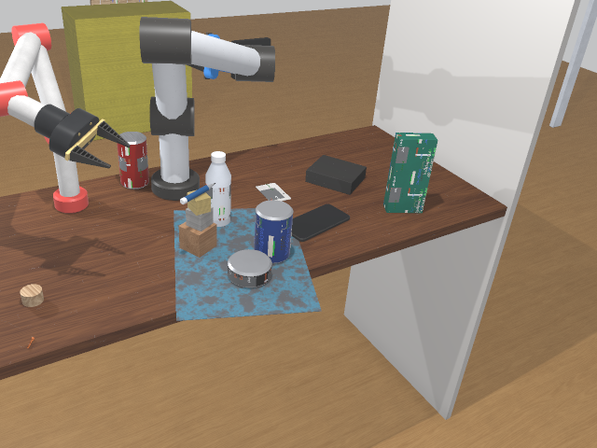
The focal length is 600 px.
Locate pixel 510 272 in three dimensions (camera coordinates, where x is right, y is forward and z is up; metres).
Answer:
(0.915, 2.599, -0.207)

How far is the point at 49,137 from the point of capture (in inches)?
39.85

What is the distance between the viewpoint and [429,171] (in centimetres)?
136.7

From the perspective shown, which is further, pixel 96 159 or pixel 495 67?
pixel 495 67

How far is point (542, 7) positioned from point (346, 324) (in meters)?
1.315

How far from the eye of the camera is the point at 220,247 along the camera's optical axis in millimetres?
1247

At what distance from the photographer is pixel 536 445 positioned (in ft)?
6.031

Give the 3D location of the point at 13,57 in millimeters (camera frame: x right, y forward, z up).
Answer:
(-522, 1104, 305)

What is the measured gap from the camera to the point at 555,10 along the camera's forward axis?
1255 millimetres

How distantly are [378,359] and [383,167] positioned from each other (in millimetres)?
788

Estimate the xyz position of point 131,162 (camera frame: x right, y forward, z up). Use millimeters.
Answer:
(-384, 1381, 140)

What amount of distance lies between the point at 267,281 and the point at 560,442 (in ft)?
4.091

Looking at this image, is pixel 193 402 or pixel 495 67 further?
pixel 193 402

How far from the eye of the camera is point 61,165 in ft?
4.148

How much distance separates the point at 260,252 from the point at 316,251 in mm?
138

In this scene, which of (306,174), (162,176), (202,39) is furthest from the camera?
(306,174)

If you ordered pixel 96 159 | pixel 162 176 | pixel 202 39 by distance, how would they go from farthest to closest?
pixel 162 176, pixel 202 39, pixel 96 159

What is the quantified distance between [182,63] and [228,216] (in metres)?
0.334

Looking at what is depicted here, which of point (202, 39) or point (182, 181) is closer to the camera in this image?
point (202, 39)

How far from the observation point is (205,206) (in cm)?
117.5

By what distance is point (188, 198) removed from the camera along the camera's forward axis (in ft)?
3.745

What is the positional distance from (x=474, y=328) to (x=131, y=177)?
39.78 inches

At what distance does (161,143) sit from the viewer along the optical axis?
134.6 cm
